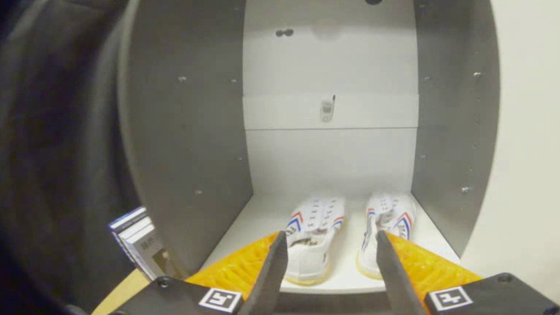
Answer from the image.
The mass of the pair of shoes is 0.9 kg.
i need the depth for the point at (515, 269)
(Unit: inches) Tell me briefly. It's roughly 4 inches from the lens.
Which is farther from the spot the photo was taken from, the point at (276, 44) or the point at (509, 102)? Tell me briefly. The point at (276, 44) lies farther out.
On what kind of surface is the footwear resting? It is resting on a flat white surface.
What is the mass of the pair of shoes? The mass of the pair of shoes is 0.9 kg.
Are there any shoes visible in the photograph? Yes, there are.
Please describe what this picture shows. A gripper with orange fingers is positioned in front of a pair of white shoes with red and blue markings, which sit inside an open compartment with grey sides and a white back.
